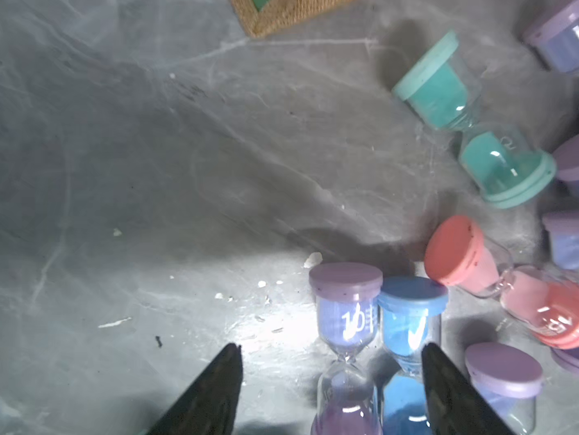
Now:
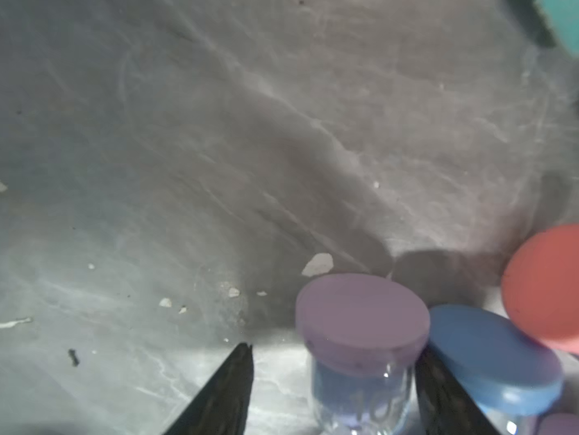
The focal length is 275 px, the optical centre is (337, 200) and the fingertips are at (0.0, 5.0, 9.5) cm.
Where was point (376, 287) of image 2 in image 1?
[350, 265]
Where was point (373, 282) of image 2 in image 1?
[348, 264]
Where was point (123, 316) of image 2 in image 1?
[192, 308]
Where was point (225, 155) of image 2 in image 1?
[253, 199]
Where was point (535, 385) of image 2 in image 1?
[434, 300]
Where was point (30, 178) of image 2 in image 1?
[136, 225]
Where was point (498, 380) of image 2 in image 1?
[415, 299]
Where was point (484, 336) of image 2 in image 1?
[412, 285]
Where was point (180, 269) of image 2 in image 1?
[228, 272]
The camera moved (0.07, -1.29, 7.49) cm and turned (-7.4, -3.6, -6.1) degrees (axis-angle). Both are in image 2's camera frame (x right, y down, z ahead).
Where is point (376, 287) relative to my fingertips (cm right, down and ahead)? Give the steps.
In image 1: (350, 265)
Lens distortion: small
Corrected for the turn = (350, 265) rotated by (7.4, 3.6, 6.1) degrees = (362, 231)
Parallax in y = 231 - 287 = -56 px
Pixels from centre = 231 - 200 = 31 px
Depth = (focal length × move down - pixels from centre × move ahead) / parallax = (275 × (-1.29) - 31 × 7.49) / (-56) = (-354.75 - 232.19) / (-56) = -586.94 / (-56) = 10.5 cm
Right of the camera ≈ 1.5 cm
Down from the camera ≈ 3.1 cm
Offset = (right, down, depth) - fingertips = (1.5, 3.1, 10.5) - (0.0, 5.0, 9.5) = (1.5, -1.9, 1.0) cm
Between the fingers? no
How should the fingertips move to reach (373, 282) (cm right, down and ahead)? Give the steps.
In image 1: (348, 264)
Lens distortion: small
Corrected for the turn = (348, 264) rotated by (7.4, 3.6, 6.1) degrees = (360, 229)
Parallax in y = 229 - 282 = -53 px
Pixels from centre = 229 - 200 = 29 px
Depth = (focal length × move down - pixels from centre × move ahead) / parallax = (275 × (-1.29) - 29 × 7.49) / (-53) = (-354.75 - 217.21) / (-53) = -571.96 / (-53) = 10.8 cm
Right of the camera ≈ 1.4 cm
Down from the camera ≈ 3.0 cm
Offset = (right, down, depth) - fingertips = (1.4, 3.0, 10.8) - (0.0, 5.0, 9.5) = (1.4, -2.0, 1.3) cm
Between the fingers? no
